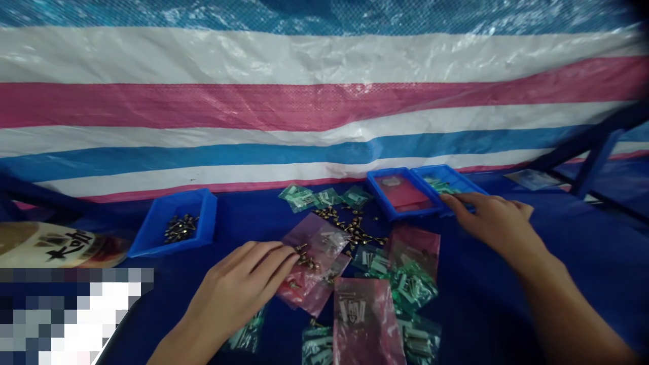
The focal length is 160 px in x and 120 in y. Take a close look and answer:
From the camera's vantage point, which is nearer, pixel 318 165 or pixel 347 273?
pixel 347 273

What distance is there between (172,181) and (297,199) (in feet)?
0.992

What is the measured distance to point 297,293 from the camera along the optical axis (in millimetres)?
232

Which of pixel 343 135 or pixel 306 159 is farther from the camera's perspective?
pixel 306 159

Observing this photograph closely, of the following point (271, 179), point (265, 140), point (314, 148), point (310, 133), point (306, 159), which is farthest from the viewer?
point (271, 179)

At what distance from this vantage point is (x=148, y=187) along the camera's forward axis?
376 millimetres

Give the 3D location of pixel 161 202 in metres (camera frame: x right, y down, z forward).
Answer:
(-0.327, 0.049, 0.322)

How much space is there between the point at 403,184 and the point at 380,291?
25.5cm

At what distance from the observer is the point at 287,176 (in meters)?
0.389

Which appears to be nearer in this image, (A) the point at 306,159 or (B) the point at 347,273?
(B) the point at 347,273

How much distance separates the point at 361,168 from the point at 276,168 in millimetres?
196

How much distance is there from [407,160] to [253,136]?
0.336 m

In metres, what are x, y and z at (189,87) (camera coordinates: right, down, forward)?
(-0.158, -0.149, 0.188)

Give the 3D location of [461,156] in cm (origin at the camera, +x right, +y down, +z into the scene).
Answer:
(33.0, -8.5, 38.2)

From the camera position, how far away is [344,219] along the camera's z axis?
0.320 meters

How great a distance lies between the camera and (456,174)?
0.357 meters

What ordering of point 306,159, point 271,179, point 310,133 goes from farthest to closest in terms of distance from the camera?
point 271,179
point 306,159
point 310,133

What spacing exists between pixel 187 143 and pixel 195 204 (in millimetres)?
168

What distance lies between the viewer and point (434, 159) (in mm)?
380

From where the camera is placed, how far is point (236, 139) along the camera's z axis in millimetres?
277

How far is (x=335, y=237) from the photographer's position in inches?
11.32

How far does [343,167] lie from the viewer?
14.46 inches

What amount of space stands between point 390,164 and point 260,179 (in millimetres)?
320
